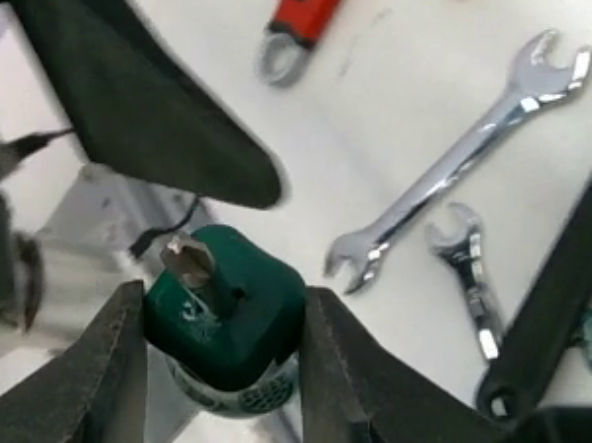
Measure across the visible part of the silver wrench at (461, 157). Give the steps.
Physical size ≈ 12.9 cm
Edges: (353, 266), (553, 66)
Size in the image = √((553 − 353)² + (266 − 66)²) = 283 px
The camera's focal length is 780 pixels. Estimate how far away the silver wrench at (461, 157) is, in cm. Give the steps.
Depth = focal length × physical size ÷ size in the image = 780 × 12.9 ÷ 283 = 35.6 cm
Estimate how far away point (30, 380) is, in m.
0.10
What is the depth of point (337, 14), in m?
0.42
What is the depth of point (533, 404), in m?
0.29
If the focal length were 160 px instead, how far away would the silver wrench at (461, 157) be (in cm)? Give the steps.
Depth = focal length × physical size ÷ size in the image = 160 × 12.9 ÷ 283 = 7.3 cm
